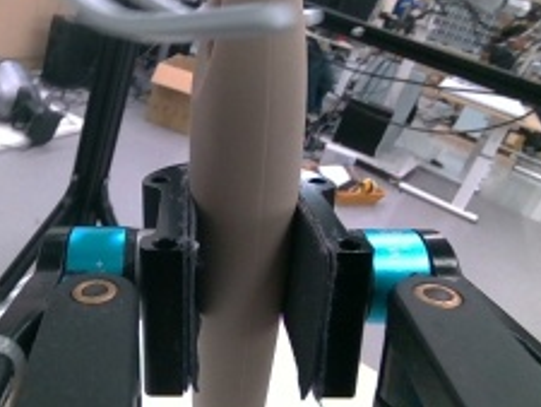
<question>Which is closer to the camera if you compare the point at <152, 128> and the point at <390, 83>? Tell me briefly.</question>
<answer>The point at <152, 128> is in front.</answer>
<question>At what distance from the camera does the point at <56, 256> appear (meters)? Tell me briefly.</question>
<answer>The camera is 0.08 metres from the point at <56, 256>.</answer>
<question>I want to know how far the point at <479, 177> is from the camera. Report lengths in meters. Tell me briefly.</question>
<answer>I'd estimate 3.46 metres.</answer>
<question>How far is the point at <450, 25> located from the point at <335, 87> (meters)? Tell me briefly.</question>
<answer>That's roughly 0.94 metres.</answer>
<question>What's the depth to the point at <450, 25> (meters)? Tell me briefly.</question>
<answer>That's 3.55 metres.</answer>
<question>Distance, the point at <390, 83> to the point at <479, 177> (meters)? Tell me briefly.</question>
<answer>approx 0.85 metres</answer>
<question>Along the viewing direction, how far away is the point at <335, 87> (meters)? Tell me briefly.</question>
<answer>Somewhere near 4.17 metres.</answer>
